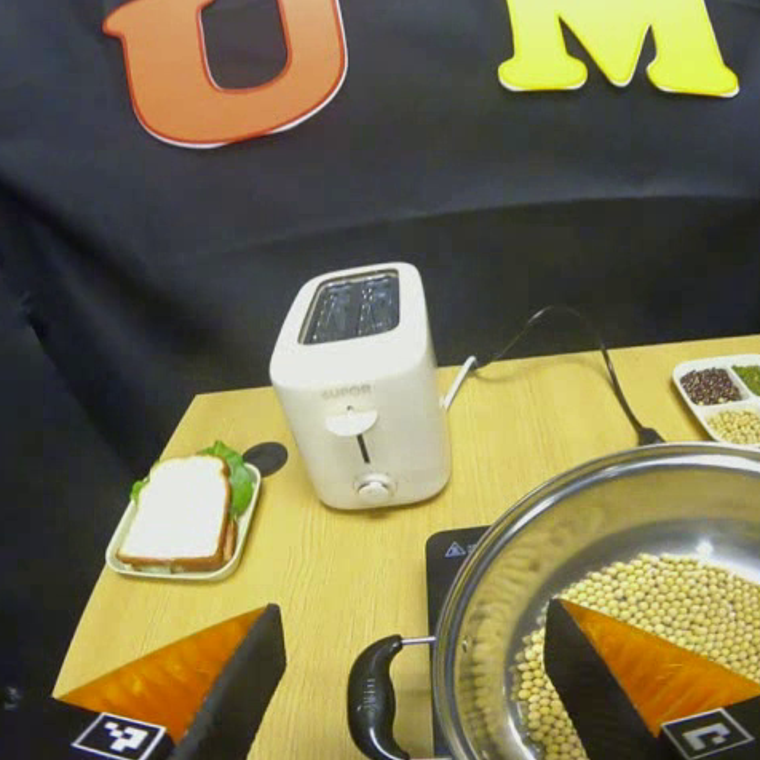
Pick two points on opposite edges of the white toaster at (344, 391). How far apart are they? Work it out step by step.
Actual size ≈ 11.2 cm
Endpoints: (281, 403), (437, 375)
Size in pixels = sqrt((437 - 281)^2 + (403 - 375)^2) = 158 px
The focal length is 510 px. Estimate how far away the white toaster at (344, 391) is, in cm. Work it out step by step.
Depth = focal length * actual size / size in pixels = 510 * 11.2 / 158 = 36.2 cm
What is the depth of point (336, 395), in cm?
34.4
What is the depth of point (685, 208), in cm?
55.9
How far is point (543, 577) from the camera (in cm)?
26.3
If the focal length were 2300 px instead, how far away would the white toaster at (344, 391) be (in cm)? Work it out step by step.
Depth = focal length * actual size / size in pixels = 2300 * 11.2 / 158 = 163.0 cm
